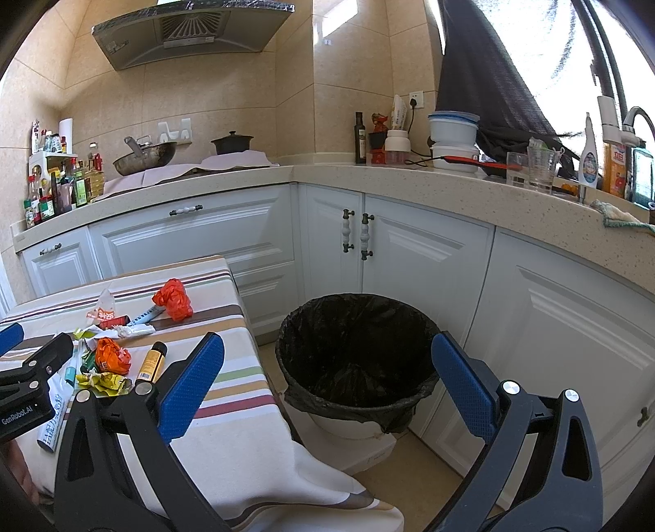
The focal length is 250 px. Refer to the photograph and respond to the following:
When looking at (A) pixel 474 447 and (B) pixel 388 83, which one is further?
(B) pixel 388 83

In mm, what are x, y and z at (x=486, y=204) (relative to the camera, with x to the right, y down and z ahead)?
(228, -87, 306)

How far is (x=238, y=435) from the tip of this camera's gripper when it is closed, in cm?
13.5

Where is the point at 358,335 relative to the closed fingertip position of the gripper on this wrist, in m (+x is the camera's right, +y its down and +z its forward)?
(0.061, 0.112, 0.382)

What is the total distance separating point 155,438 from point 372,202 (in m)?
0.593

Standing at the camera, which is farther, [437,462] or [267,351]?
[267,351]

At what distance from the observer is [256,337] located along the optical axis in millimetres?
1071

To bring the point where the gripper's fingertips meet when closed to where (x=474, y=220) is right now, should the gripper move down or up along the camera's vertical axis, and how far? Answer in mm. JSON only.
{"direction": "up", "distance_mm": 109}

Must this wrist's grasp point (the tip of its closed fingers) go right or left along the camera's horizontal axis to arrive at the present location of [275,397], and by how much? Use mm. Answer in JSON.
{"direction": "left", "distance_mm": 52}

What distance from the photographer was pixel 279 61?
1076 millimetres

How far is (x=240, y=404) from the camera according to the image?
19.4 centimetres

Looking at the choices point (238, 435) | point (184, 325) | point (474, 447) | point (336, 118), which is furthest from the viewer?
point (336, 118)

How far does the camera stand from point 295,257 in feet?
3.373

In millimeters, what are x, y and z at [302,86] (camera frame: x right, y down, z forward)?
(-121, -808, 939)

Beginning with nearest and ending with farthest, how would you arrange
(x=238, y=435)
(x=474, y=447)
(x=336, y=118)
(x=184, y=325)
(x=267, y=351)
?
1. (x=238, y=435)
2. (x=184, y=325)
3. (x=474, y=447)
4. (x=336, y=118)
5. (x=267, y=351)

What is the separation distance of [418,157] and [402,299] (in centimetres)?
73.5

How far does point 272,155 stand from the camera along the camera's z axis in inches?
53.36

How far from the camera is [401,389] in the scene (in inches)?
17.81

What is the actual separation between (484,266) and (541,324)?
0.141 metres

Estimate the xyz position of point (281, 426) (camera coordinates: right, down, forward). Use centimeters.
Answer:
(-4.0, 13.6, 17.8)

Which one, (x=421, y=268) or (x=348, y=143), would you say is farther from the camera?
(x=348, y=143)

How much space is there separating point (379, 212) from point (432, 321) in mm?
279

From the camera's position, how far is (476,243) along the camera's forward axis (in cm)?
36.9

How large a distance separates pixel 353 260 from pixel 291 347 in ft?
1.156

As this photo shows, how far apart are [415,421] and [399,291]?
1.297 feet

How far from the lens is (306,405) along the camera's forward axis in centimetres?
29.4

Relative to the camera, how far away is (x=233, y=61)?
1016 mm
